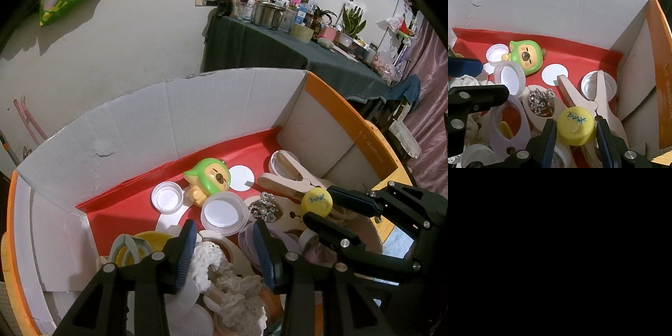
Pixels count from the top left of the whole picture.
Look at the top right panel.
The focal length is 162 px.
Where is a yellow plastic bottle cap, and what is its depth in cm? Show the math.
Pixel: (575, 129)
Edges: (576, 106), (576, 146)
Apparent span = 146 - 106 = 40 px
Physical span ~ 3.0 cm
Distance from the camera = focal length * physical span / apparent span = 162 * 3.0 / 40 = 12.2 cm
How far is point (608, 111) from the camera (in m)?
0.140
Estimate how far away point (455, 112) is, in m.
0.070
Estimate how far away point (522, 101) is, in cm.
15.4
